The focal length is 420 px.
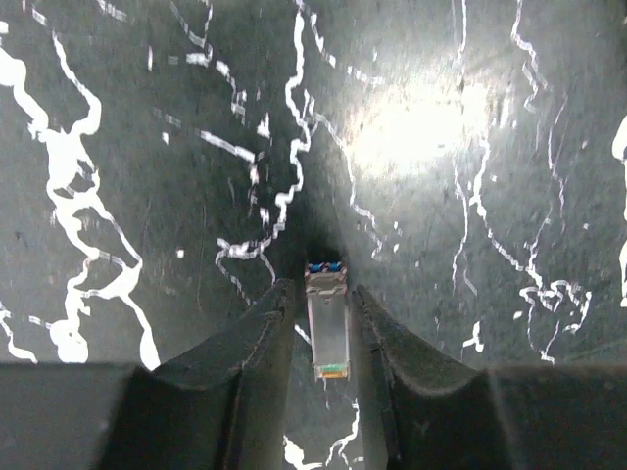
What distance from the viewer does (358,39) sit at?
0.12 m

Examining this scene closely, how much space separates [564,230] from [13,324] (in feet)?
0.67

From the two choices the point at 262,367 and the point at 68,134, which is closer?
the point at 262,367

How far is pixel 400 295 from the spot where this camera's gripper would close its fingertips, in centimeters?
3.4

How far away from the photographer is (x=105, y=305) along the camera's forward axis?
15.2cm

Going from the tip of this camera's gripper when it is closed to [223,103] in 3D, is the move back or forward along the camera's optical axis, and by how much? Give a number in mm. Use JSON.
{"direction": "back", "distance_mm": 24}

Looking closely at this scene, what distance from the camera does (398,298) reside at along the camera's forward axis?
163 millimetres

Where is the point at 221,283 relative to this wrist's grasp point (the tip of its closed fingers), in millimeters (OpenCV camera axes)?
(-35, -2, 3)

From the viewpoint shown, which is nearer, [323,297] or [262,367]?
[262,367]

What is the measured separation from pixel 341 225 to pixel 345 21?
0.06 m

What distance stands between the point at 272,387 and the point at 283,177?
6.7cm

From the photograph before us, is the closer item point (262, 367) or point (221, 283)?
point (262, 367)

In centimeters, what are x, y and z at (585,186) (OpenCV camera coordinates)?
(9.8, -1.8, 14.9)

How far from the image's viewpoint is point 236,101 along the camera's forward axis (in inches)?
4.92

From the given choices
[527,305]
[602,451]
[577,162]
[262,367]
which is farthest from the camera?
[527,305]

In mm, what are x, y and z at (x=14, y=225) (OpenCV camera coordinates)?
(-94, -3, 135)

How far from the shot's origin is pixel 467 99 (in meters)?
0.13

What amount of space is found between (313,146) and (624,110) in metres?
0.10

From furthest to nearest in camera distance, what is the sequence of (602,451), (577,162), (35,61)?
(577,162), (35,61), (602,451)

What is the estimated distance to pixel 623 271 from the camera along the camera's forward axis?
169 mm

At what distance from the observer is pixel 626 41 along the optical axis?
127mm

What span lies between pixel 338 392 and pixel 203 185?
0.11 meters

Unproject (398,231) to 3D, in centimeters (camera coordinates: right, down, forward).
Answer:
(3.0, -0.1, 15.0)

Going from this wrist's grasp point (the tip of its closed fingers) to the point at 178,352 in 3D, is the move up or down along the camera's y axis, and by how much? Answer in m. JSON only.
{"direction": "down", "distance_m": 0.026}

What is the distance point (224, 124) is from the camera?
0.13 meters

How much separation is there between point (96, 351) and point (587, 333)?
0.20 meters

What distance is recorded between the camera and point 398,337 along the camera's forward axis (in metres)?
0.09
